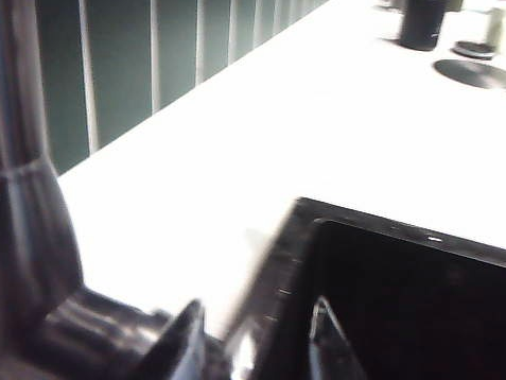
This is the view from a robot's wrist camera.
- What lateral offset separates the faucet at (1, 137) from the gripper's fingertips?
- left 7.8 centimeters
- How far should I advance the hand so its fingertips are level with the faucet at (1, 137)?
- approx. 5.4 centimeters
